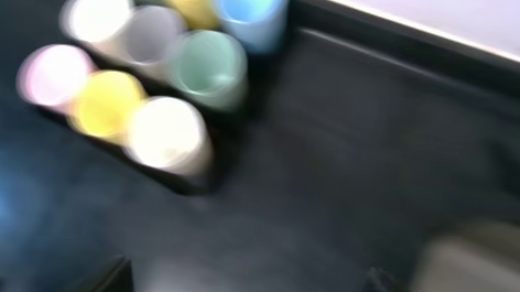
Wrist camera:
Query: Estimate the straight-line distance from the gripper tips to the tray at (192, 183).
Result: Around 328 millimeters.
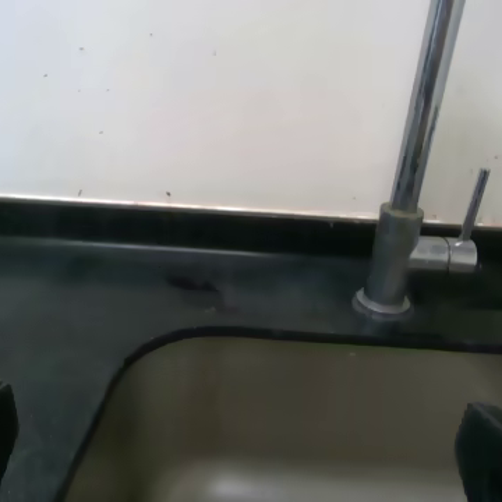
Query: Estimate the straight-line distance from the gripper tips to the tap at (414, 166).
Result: Around 329 millimeters.
